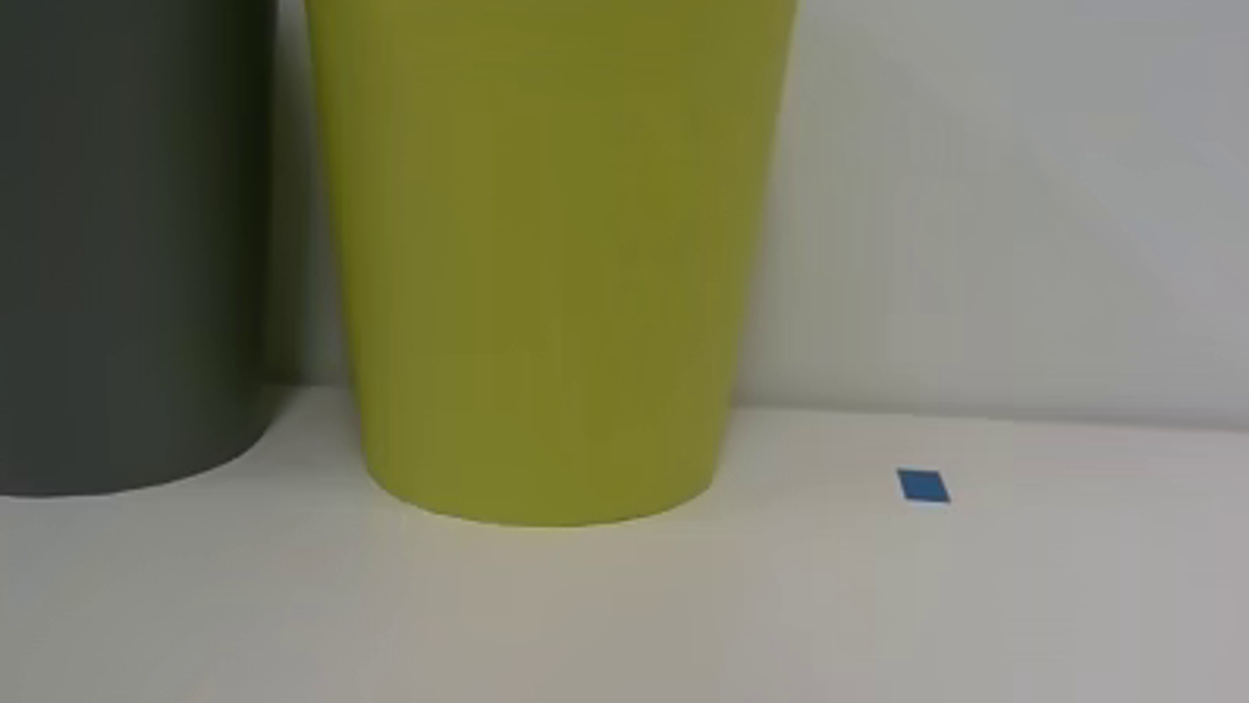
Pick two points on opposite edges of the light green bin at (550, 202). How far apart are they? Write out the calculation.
True span: about 17.0 cm
Opposite edges: (330, 207), (763, 199)
Apparent span = sqrt((763 - 330)^2 + (207 - 199)^2) = 433 px
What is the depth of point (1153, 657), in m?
0.404
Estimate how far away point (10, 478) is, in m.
0.503
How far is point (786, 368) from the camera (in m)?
0.639
